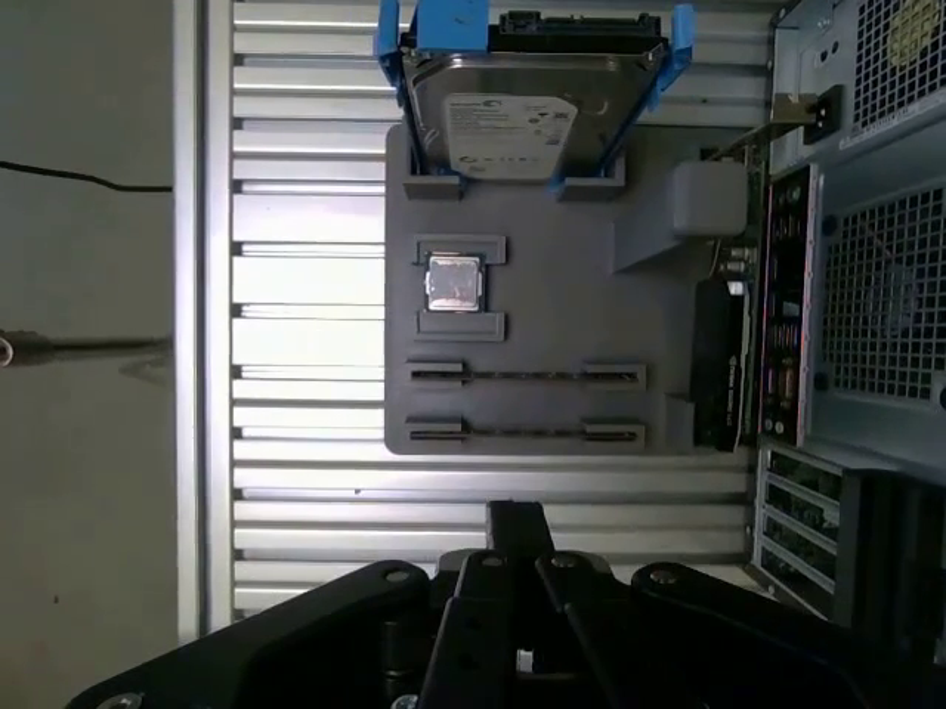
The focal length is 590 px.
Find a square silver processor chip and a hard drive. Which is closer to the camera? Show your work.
Square silver processor chip: pixel (454, 276), depth ≈ 35.4 cm
Hard drive: pixel (540, 107), depth ≈ 25.4 cm
Compare the depths: 25.4 < 35.4
Answer: hard drive
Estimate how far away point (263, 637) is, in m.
0.09
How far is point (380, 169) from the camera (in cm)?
37.0
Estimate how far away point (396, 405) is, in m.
0.37
